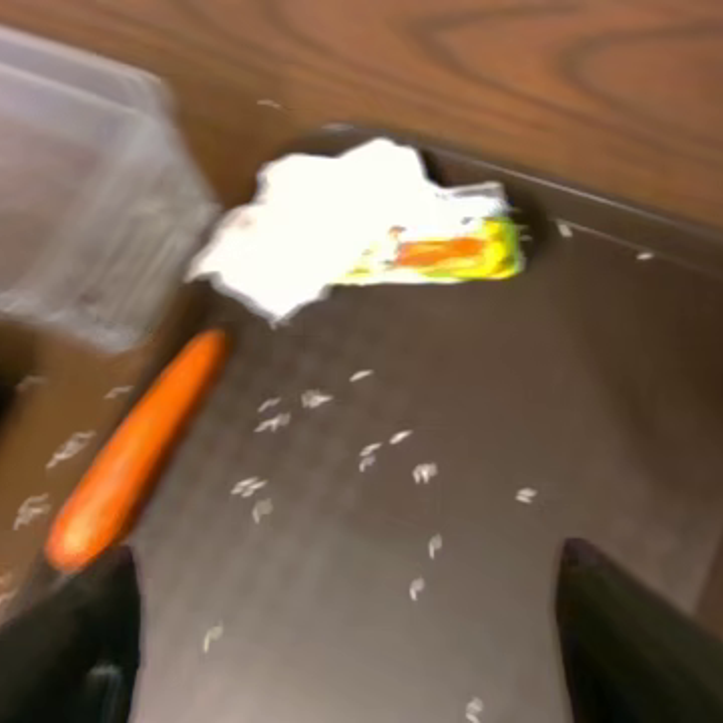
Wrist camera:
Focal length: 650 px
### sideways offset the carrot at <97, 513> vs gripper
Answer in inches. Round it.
left 5 in

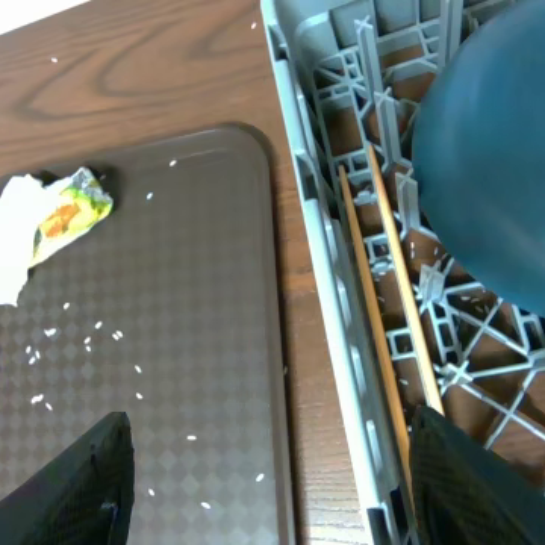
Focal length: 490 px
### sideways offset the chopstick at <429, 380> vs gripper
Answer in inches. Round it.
right 4 in

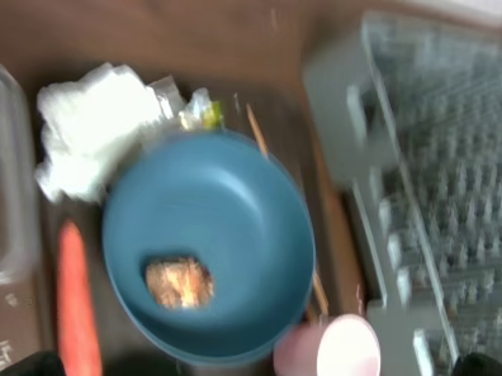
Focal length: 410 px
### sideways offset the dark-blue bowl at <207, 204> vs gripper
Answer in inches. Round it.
left 2 in

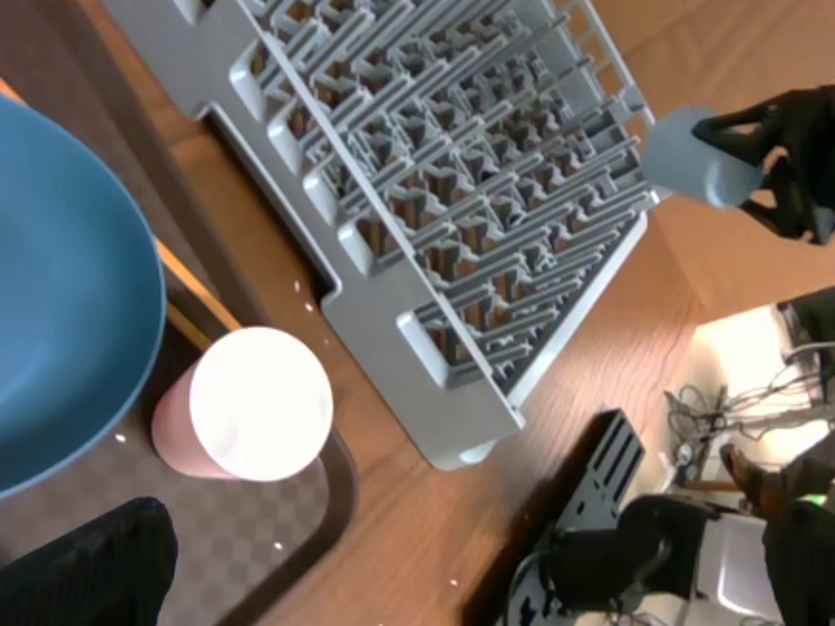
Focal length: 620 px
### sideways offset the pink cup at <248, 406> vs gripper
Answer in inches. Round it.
left 4 in

